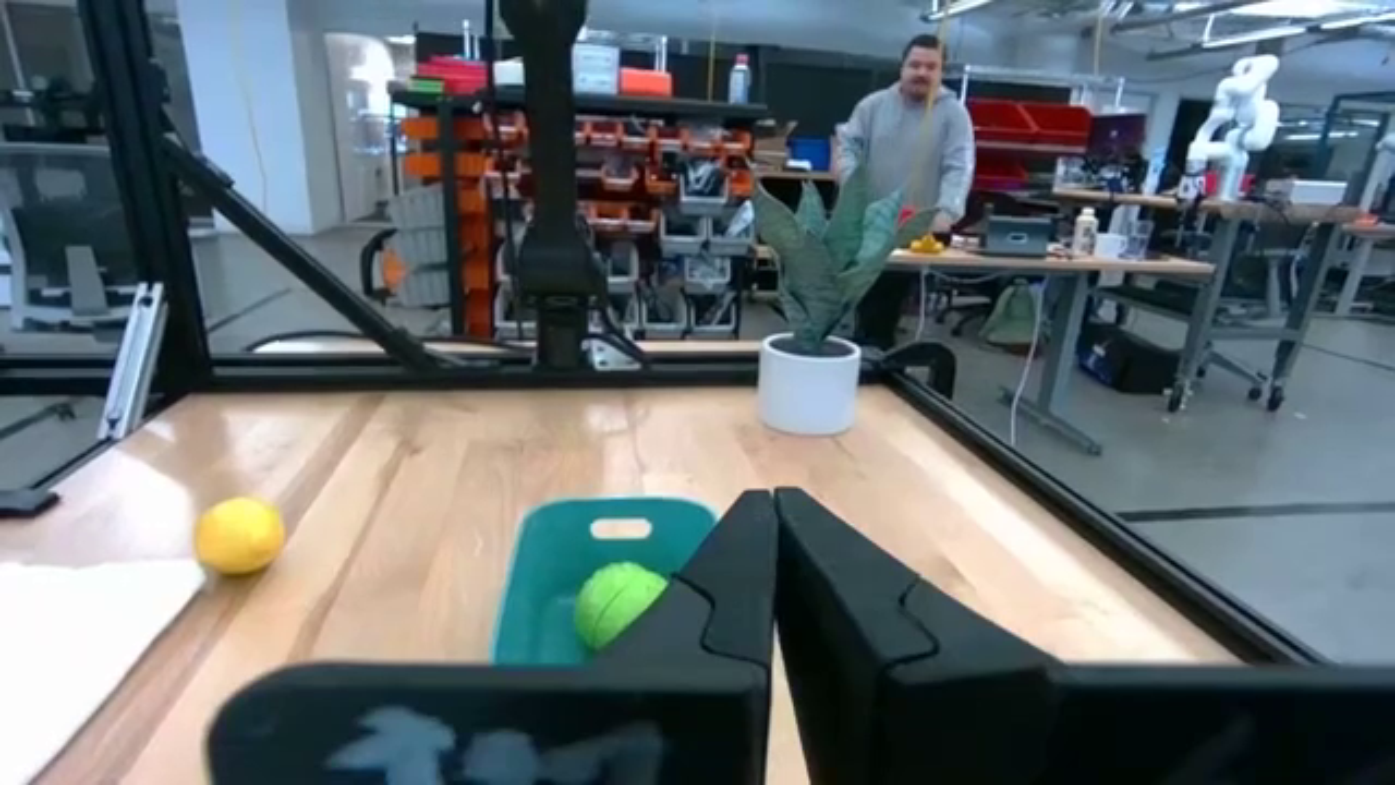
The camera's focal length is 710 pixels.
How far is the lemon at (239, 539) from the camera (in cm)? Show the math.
Actual span ~ 4.3 cm
Edges: (239, 498), (239, 574)
Span in the image = 574 - 498 = 76 px
Distance = focal length * actual span / span in the image = 710 * 4.3 / 76 = 40.2 cm
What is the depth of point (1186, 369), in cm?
318.7
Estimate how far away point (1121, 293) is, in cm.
340.0
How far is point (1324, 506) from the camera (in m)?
2.411
